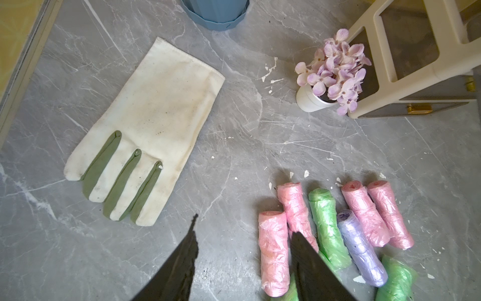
In the photo, the glove appears, relative to the pink roll seen at (379, 189), more to the left.
to line up with the gripper, the purple roll seen at (361, 250) should go in the frame to the left.
The answer for where the glove is vertically in the image relative to the purple roll seen at (361, 250) is up.
